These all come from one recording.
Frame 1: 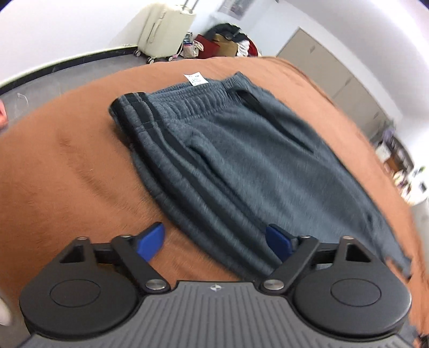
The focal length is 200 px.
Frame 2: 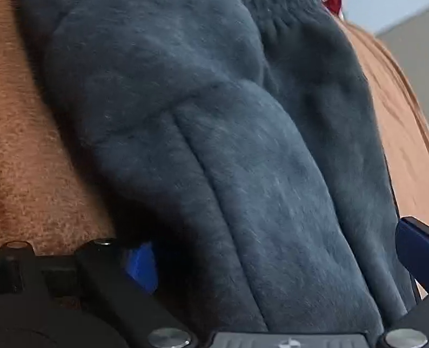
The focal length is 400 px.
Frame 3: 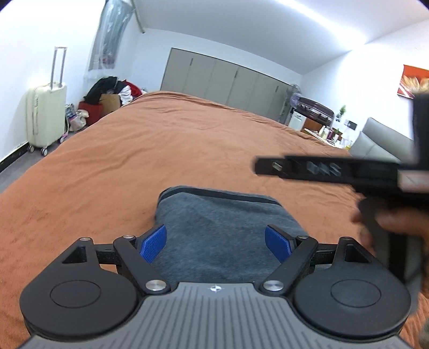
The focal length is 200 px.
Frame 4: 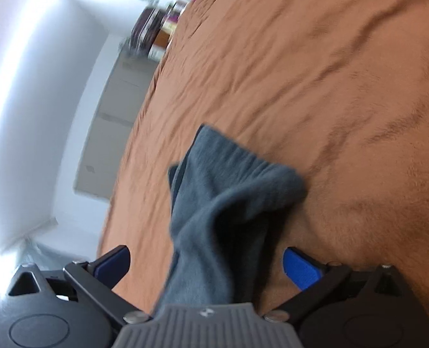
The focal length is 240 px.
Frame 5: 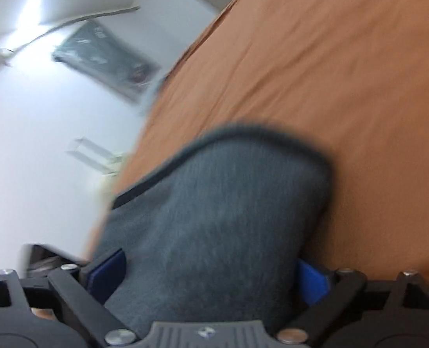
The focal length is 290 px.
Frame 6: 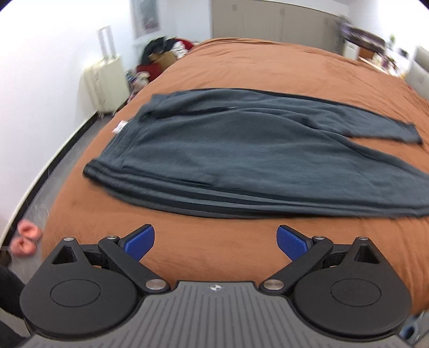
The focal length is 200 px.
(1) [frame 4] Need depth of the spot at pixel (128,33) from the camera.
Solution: The spot at pixel (128,33) has a depth from the camera of 297.8 centimeters.
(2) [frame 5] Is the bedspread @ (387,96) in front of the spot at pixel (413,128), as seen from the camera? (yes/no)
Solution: No
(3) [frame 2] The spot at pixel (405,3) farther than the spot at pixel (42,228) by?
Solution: Along the optical axis, the spot at pixel (405,3) lies beyond the spot at pixel (42,228) by 307.7 centimeters.
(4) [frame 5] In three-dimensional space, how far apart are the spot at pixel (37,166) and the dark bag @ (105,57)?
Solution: The Euclidean distance from the spot at pixel (37,166) to the dark bag @ (105,57) measures 152.6 centimeters.
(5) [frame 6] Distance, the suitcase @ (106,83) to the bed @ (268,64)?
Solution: The vector from the suitcase @ (106,83) to the bed @ (268,64) has a length of 137.9 centimeters.
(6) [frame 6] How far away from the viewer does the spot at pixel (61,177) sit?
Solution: The depth of the spot at pixel (61,177) is 120.6 centimeters.
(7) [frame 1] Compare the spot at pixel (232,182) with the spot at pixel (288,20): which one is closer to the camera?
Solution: Of the spot at pixel (232,182) and the spot at pixel (288,20), the one in front from the camera's view is the spot at pixel (232,182).
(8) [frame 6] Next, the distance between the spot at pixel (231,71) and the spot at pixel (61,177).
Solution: The direct distance between the spot at pixel (231,71) and the spot at pixel (61,177) works out to 137.9 centimeters.
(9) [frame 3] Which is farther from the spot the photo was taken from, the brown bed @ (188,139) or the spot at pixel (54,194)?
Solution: Given the brown bed @ (188,139) and the spot at pixel (54,194), the farther one from the lens is the brown bed @ (188,139).
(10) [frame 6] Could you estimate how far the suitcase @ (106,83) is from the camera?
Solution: From where the picture was taken, the suitcase @ (106,83) is about 142.2 centimeters away.
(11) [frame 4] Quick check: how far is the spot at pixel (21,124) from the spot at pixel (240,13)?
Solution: distance from the spot at pixel (21,124) to the spot at pixel (240,13) is roughly 296.9 centimeters
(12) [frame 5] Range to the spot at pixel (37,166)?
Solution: The depth of the spot at pixel (37,166) is 195.2 centimeters.
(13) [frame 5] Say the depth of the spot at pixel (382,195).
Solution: The spot at pixel (382,195) appears at a camera distance of 13.1 centimeters.
